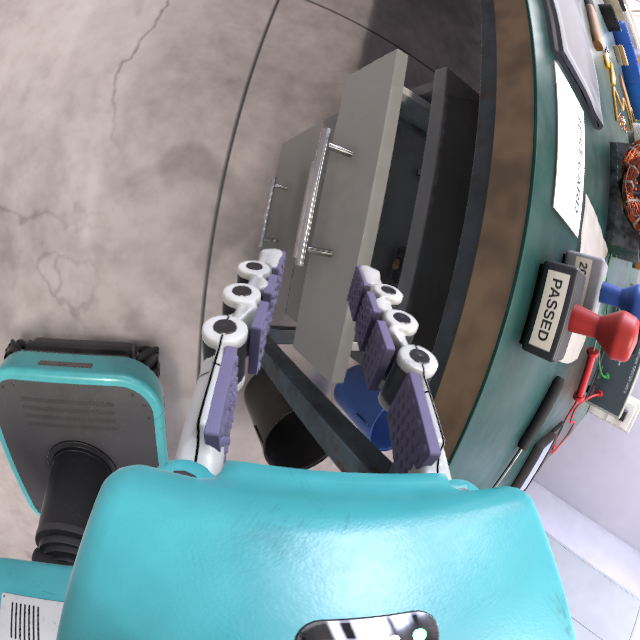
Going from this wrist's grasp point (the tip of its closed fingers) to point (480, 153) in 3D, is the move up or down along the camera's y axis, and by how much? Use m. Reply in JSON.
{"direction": "up", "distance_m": 0.121}

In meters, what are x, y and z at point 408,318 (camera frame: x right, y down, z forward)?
(0.036, -0.001, 0.120)

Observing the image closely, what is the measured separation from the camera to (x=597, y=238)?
0.227m

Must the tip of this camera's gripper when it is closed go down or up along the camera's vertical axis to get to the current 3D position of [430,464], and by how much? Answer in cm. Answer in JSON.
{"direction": "down", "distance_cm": 5.2}

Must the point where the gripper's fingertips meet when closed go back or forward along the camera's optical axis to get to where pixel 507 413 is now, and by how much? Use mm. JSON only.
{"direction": "forward", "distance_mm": 49}

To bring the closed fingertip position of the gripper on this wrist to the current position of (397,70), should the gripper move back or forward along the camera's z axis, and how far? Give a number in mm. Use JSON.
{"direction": "forward", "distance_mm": 109}

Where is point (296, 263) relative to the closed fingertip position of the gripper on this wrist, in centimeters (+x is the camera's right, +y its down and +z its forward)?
(-2.6, -5.1, 19.3)

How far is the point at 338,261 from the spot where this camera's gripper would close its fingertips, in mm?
205

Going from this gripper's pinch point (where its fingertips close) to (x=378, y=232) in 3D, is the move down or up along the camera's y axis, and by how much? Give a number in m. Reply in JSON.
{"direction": "up", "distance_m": 0.111}

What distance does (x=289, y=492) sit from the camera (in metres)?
0.043

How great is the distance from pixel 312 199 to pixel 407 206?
0.586 feet

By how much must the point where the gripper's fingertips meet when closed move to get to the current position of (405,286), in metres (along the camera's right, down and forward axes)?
(0.098, -0.024, 0.183)

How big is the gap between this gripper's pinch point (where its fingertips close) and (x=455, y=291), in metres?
0.131

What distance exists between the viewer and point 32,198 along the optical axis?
480 mm

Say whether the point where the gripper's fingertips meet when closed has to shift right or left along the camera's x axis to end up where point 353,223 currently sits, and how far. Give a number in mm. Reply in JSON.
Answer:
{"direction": "right", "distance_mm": 38}

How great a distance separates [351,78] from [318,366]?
1.330 feet

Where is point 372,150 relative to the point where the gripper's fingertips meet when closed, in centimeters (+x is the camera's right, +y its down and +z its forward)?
(5.9, -17.3, 14.5)

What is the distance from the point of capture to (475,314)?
0.557 feet

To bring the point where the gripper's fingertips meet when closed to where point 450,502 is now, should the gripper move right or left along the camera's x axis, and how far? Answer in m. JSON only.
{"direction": "right", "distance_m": 0.024}

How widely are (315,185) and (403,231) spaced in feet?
0.581
